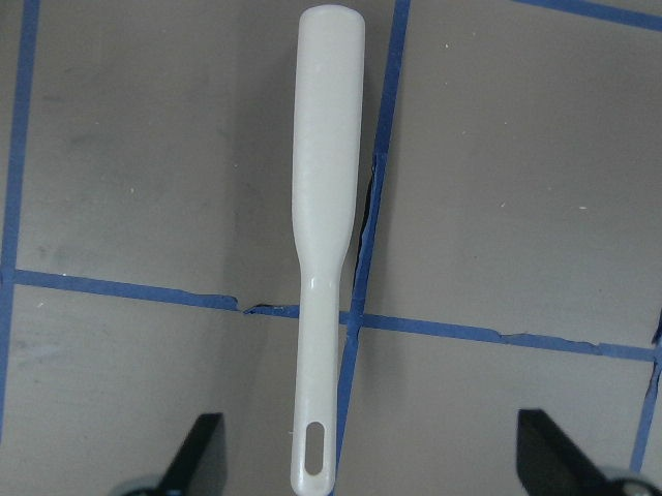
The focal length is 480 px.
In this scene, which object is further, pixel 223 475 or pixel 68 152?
pixel 68 152

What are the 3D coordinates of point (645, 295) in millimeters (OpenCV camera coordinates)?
(230, 38, 355)

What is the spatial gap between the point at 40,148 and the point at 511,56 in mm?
321

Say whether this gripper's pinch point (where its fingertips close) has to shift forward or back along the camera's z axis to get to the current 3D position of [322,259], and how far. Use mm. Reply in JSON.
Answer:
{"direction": "forward", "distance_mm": 117}

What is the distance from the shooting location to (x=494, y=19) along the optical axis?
1.063ft

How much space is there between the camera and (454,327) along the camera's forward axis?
34.7 centimetres

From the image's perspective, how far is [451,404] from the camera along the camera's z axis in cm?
35.4

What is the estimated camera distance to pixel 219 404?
341 millimetres

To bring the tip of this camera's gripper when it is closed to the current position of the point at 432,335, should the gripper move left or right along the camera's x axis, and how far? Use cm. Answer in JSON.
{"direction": "right", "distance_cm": 5.8}

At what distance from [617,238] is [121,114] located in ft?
1.171

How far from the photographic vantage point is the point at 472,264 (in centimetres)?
34.3

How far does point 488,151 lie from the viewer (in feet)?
1.096

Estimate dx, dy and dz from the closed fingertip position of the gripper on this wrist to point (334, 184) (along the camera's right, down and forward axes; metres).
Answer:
(-0.012, -0.095, 0.114)

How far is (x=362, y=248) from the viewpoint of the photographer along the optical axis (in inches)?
13.19

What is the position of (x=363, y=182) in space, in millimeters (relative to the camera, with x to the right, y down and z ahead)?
(18, -43, 330)

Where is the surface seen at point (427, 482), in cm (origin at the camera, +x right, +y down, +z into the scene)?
(6.8, 17.9, 36.0)

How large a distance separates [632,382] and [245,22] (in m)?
0.384

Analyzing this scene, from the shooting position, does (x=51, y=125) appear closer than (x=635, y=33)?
Yes

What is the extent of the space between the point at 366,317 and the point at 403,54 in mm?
183

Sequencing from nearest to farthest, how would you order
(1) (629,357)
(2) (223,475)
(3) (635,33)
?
(2) (223,475) → (3) (635,33) → (1) (629,357)

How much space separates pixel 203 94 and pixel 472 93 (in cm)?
18.2

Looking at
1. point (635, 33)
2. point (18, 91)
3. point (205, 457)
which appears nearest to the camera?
point (205, 457)

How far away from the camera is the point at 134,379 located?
0.334m

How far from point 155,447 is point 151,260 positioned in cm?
13.5

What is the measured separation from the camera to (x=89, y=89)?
0.310m

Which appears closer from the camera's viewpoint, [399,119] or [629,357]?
[399,119]

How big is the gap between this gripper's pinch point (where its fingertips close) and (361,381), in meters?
0.192
